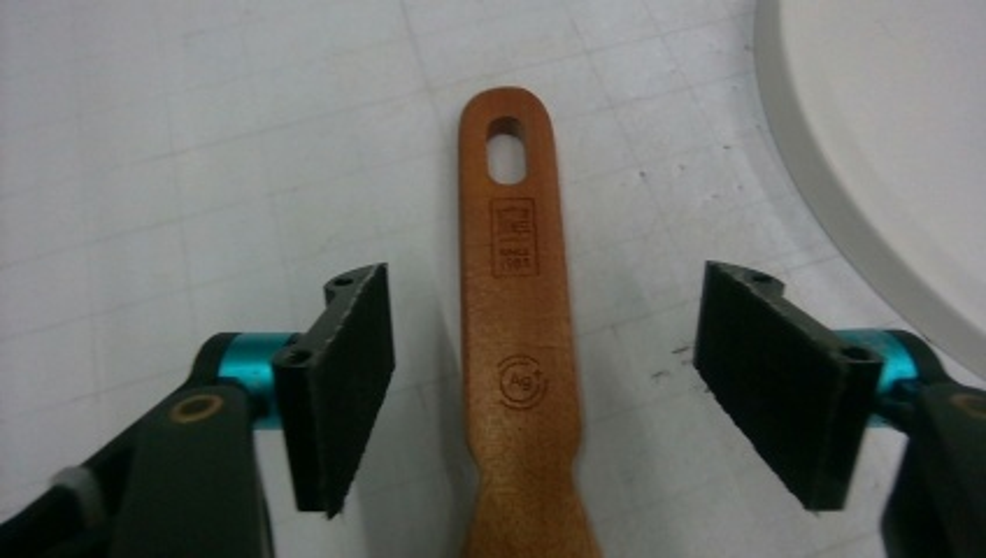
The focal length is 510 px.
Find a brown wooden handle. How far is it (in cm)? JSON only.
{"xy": [519, 338], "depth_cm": 11.0}
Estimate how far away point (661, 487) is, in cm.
10.8
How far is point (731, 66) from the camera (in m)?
0.14
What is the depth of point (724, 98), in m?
0.14
